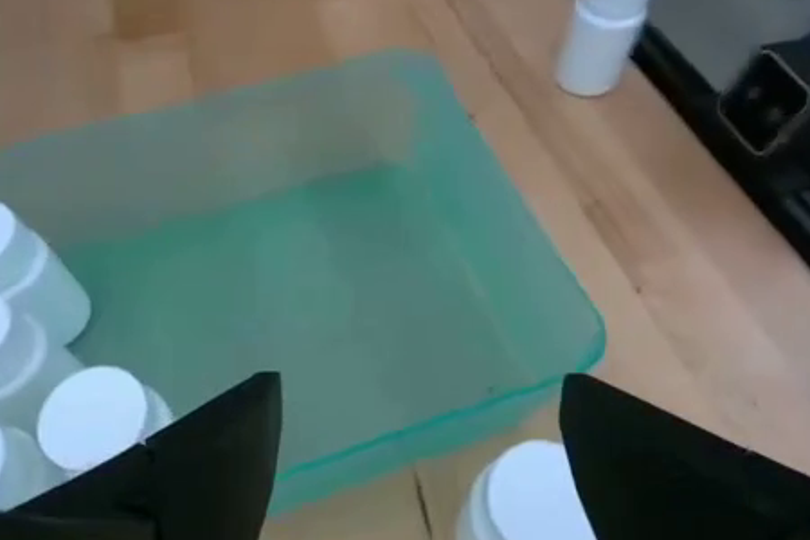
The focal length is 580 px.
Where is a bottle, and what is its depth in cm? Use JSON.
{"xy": [611, 6], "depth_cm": 31.9}
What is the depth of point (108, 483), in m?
0.065
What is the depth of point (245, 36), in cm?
41.3
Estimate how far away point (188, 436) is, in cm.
7.7
